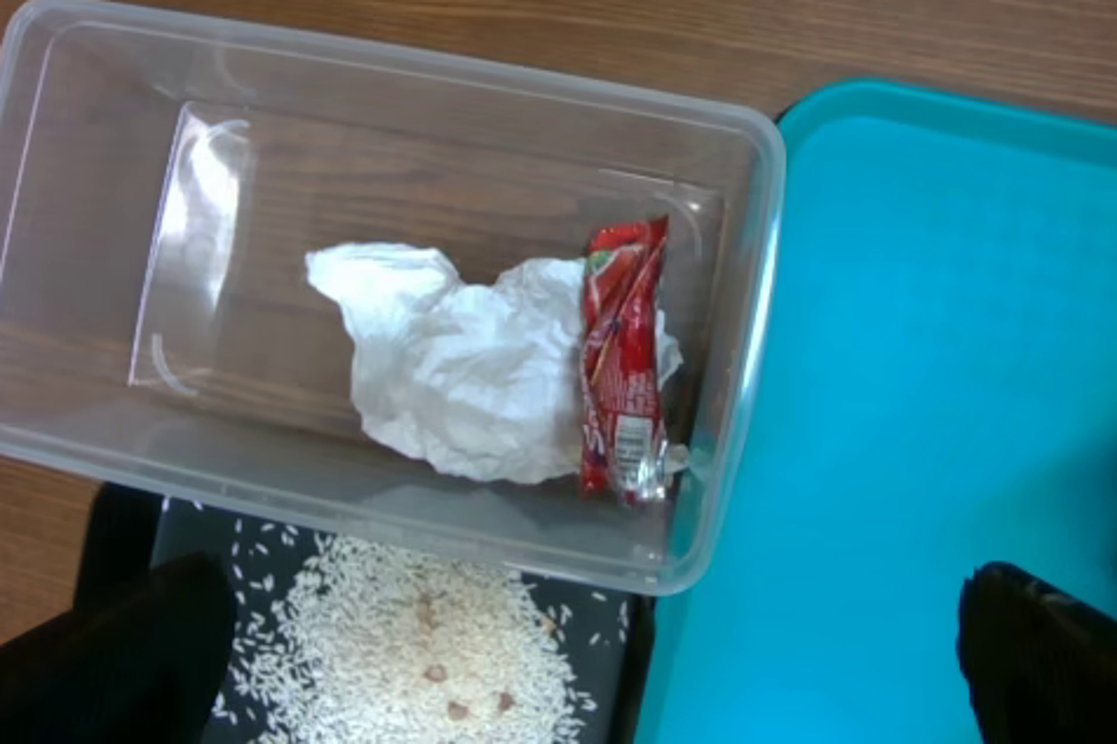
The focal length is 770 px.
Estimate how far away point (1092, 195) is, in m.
0.368
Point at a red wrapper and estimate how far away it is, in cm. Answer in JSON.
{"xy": [627, 249], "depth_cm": 36.0}
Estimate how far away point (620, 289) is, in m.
0.350
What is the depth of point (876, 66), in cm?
37.7
